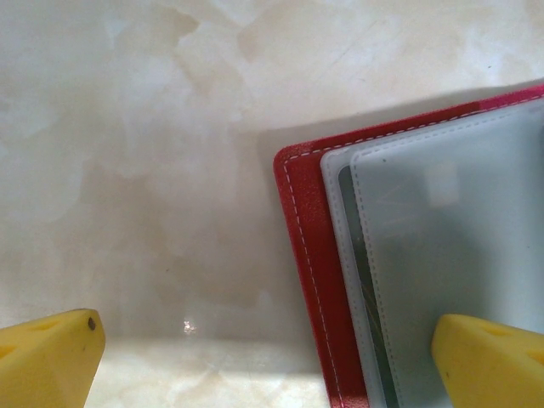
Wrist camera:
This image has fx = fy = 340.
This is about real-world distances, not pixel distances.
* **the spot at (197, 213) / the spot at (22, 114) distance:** 60 mm
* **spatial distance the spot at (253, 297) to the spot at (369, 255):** 38 mm
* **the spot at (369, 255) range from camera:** 88 mm
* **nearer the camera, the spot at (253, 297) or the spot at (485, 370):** The spot at (485, 370)
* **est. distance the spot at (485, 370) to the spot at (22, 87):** 142 mm
